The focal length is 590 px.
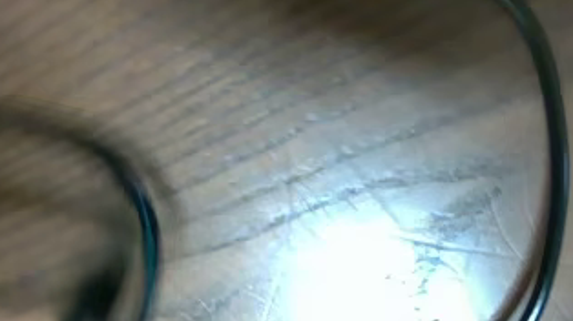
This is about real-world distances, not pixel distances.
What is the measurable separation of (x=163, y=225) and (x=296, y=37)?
64 mm

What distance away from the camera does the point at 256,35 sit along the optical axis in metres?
0.15

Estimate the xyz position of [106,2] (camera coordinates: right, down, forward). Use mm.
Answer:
(-45, -39, 153)

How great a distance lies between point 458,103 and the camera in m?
0.15

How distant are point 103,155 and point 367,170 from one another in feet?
0.24

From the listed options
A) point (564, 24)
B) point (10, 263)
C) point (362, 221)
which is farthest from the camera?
point (10, 263)

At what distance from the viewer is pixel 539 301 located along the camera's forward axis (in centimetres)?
15.6

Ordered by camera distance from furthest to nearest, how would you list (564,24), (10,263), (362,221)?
1. (10,263)
2. (362,221)
3. (564,24)

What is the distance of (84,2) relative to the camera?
0.504 feet

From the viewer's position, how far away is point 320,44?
0.15 metres

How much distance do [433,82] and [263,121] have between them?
4.4 cm

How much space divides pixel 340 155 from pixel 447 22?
42 mm

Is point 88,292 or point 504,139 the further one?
point 88,292

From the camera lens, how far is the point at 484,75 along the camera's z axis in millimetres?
143

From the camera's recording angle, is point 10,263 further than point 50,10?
Yes

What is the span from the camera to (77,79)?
0.16 meters

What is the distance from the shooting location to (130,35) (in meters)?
0.15

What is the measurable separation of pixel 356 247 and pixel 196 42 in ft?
0.22

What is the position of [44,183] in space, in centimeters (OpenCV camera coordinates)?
(-6.7, 0.7, 17.0)

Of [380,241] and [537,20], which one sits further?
[380,241]

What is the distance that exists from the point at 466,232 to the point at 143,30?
99mm

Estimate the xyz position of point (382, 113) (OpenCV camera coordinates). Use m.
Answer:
(0.024, -0.012, 0.149)

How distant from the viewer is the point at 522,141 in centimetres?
14.6
